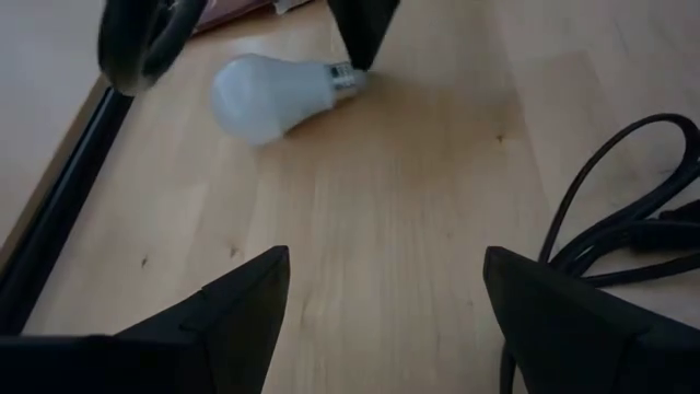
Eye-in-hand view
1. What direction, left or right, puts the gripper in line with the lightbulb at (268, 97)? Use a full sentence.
To grasp the lightbulb at (268, 97), the jaws have to slide left.
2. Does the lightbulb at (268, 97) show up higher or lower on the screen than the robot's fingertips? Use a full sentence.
In the 2D image, the lightbulb at (268, 97) appears higher than the robot's fingertips.
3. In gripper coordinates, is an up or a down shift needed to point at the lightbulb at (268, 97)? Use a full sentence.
For pointing at the lightbulb at (268, 97), the required vertical shift in the gripper's own frame is up.
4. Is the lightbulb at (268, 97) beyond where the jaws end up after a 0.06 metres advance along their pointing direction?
yes
